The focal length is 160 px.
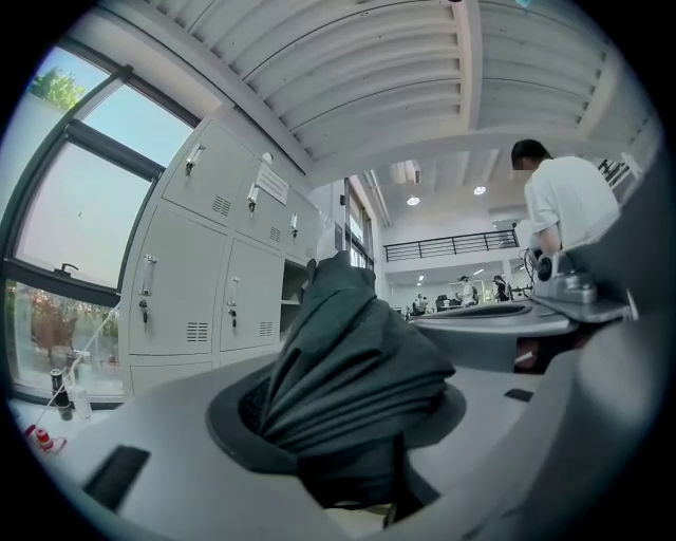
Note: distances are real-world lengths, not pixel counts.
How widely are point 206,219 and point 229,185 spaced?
0.590 feet

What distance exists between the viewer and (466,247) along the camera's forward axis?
195.49 inches

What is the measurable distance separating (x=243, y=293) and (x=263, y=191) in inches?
18.71

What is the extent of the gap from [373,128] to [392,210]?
5.188 metres

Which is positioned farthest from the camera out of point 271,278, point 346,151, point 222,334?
point 346,151

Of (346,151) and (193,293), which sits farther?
(346,151)

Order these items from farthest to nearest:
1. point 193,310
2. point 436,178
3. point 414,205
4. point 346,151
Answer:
point 414,205 → point 436,178 → point 346,151 → point 193,310

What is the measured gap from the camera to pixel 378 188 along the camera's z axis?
4.852 metres

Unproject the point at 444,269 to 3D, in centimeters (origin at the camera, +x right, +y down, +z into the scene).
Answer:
(389.8, 3.1, 519.4)

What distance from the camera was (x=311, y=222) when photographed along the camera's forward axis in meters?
1.030

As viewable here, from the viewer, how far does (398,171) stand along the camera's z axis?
14.147 feet

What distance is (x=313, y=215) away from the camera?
106.0 centimetres

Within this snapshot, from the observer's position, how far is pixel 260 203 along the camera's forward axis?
25.88 inches

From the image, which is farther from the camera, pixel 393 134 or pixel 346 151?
pixel 346 151

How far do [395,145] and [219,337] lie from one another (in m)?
1.971

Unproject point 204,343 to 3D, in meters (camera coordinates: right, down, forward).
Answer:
(-0.419, 0.236, 0.388)

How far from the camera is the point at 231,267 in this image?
0.516m

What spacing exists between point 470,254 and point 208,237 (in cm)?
693.1

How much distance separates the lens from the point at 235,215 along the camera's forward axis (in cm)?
53.7

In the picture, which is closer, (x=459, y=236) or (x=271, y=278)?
(x=271, y=278)

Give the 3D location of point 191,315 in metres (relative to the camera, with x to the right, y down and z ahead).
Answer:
(-0.436, 0.139, 0.368)

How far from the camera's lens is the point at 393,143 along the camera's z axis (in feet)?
4.330

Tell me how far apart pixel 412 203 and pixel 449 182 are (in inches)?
61.92
